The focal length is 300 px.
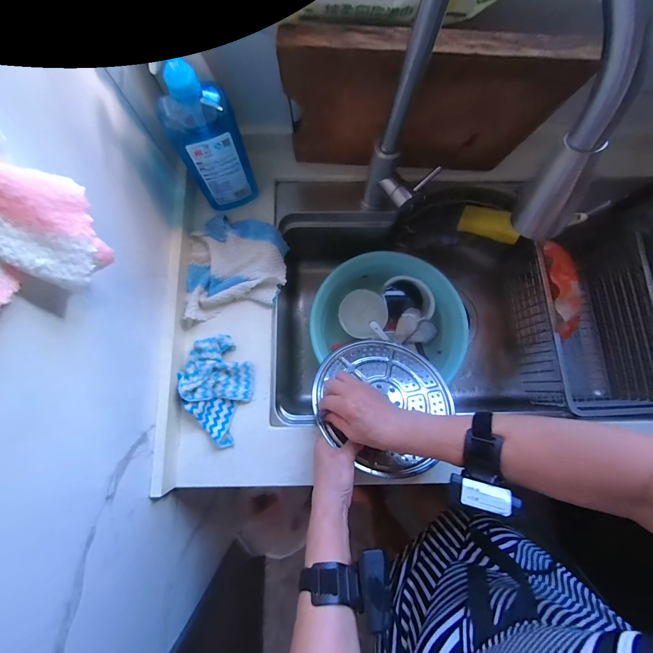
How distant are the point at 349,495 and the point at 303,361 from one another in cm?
36.2

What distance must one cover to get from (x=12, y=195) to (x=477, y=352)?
81.0 cm

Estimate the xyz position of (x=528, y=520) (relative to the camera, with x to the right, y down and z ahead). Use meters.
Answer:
(0.438, 0.420, 0.659)

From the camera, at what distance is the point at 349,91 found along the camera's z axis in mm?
403

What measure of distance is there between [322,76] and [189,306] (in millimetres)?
377

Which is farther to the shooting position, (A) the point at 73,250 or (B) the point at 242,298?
(B) the point at 242,298

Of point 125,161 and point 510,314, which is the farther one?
point 510,314

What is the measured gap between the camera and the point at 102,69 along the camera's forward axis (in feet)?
1.147

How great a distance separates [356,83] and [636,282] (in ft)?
2.190

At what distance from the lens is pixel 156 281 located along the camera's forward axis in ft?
1.501

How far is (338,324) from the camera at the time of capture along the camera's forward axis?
0.671 metres

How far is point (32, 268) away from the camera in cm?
23.6

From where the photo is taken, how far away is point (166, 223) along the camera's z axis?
18.77 inches

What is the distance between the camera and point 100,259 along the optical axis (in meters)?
0.292

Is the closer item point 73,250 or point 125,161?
point 73,250

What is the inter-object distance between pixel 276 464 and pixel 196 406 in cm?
15.5

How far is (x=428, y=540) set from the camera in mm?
633

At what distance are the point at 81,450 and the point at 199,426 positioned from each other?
14.9 cm

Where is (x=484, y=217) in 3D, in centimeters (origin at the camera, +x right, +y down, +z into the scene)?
(29.4, -20.3, 56.4)

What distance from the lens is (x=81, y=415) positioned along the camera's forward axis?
0.365 metres

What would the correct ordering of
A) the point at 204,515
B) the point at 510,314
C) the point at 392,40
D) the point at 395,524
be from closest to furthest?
the point at 392,40 < the point at 204,515 < the point at 510,314 < the point at 395,524

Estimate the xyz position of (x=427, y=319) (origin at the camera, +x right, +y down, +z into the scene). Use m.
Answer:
(0.228, -0.015, 0.685)

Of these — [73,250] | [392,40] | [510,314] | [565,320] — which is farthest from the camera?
[510,314]
